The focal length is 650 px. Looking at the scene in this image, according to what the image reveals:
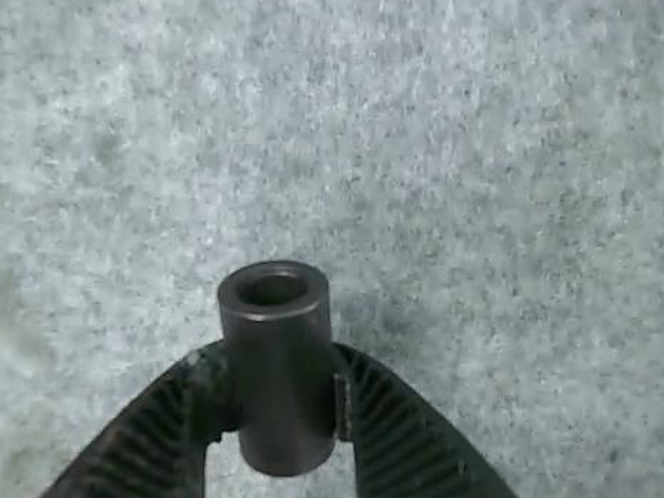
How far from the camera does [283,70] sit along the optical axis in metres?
0.137

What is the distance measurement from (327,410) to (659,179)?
0.088 meters

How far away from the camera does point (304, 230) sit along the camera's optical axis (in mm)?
139

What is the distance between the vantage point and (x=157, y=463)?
3.83 inches

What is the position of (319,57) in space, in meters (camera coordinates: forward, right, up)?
(0.137, -0.003, 0.040)

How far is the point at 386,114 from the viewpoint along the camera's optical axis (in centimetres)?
13.9

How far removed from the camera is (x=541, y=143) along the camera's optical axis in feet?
0.464

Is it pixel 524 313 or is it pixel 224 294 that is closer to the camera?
pixel 224 294

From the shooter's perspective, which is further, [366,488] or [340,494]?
[340,494]

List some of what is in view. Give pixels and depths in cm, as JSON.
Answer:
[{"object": "black sleeve", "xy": [277, 361], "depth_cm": 10.9}]

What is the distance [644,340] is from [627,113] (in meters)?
0.050

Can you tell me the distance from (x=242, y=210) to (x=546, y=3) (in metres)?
0.078

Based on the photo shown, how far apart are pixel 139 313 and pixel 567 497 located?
0.341 ft

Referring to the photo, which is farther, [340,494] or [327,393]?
[340,494]

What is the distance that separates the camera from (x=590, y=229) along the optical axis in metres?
0.143

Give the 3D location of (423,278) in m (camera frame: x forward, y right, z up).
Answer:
(0.141, 0.020, -0.007)

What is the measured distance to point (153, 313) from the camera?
5.43 inches

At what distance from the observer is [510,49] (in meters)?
0.140
